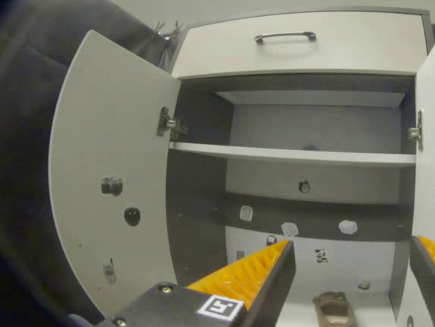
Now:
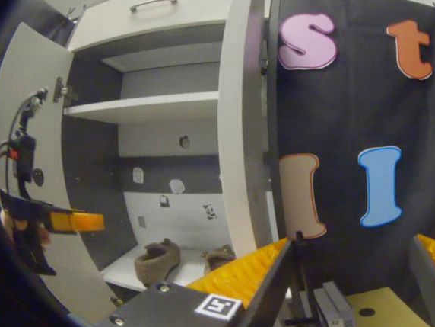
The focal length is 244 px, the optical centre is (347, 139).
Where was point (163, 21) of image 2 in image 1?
[301, 61]
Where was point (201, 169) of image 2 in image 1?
[319, 215]
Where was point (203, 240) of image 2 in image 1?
[310, 283]
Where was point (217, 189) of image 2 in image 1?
[334, 236]
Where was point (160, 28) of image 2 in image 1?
[299, 70]
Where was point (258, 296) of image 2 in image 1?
on the gripper
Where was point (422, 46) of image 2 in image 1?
out of view
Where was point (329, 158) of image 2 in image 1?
out of view
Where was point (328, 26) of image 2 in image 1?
out of view
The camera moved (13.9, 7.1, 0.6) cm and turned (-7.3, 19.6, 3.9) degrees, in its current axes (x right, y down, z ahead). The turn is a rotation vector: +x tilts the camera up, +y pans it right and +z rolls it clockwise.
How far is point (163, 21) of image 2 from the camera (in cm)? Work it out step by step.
Same point in image 1: (301, 61)
Lens distortion: too large to triangulate
Depth by eye ≈ 32.0 cm
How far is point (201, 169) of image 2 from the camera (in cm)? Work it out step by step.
Same point in image 1: (319, 215)
Lens distortion: too large to triangulate
Depth by eye ≈ 60.5 cm
